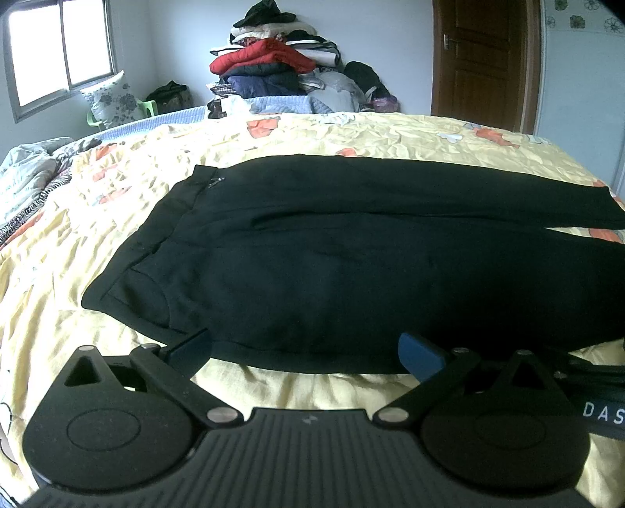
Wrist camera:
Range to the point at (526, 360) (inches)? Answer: 3
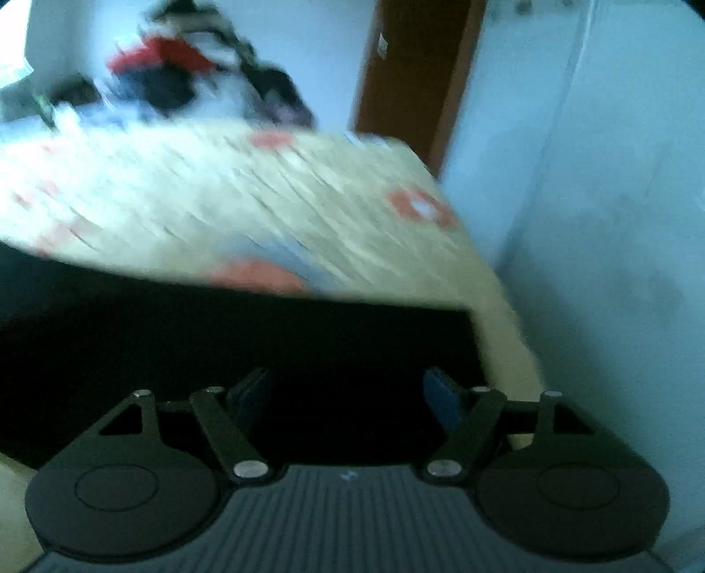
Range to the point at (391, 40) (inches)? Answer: 71
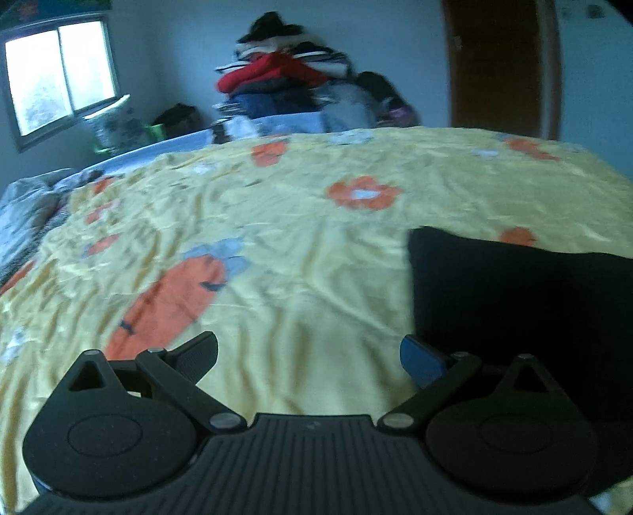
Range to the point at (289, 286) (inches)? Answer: 10
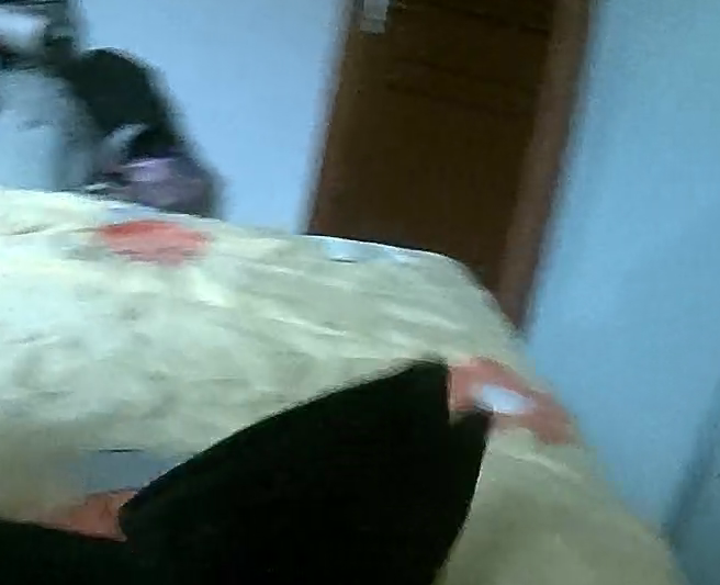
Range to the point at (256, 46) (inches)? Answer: 99
